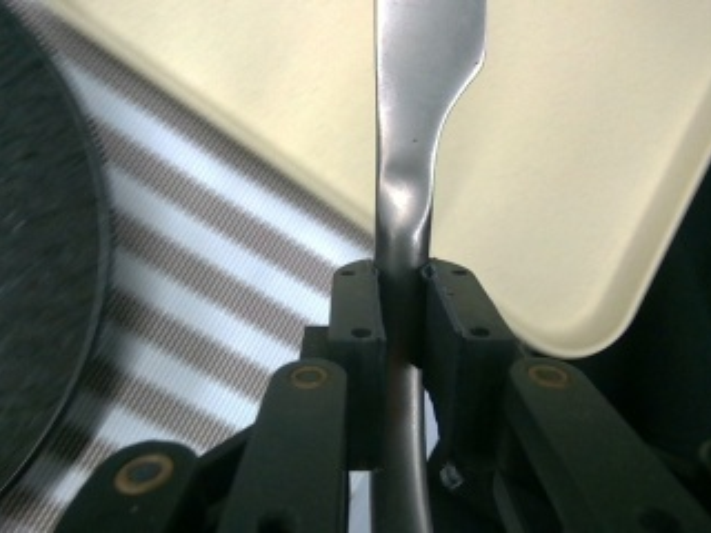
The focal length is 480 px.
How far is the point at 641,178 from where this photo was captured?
21.8 cm

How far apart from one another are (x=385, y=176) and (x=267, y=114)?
0.351 feet

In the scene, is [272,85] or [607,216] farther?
[607,216]

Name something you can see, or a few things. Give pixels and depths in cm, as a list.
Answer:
- knife [423,101]: 9.1 cm

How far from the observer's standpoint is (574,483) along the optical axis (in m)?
0.05

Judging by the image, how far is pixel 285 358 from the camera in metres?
0.18

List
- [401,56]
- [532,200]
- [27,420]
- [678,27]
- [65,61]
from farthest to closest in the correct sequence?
[678,27] → [532,200] → [65,61] → [27,420] → [401,56]

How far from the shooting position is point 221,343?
0.17m

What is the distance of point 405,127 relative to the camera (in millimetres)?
91

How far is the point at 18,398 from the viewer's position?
0.15 meters

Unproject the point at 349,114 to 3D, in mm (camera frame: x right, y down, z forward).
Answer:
(-2, -60, 191)

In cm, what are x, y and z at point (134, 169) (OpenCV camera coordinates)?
(-7.9, -3.5, 17.3)

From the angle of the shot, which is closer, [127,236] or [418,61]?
[418,61]

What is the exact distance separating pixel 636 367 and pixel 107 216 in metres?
0.22

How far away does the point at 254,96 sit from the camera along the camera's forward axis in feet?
0.60

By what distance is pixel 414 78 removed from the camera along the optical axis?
91mm

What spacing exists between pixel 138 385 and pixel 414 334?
118mm
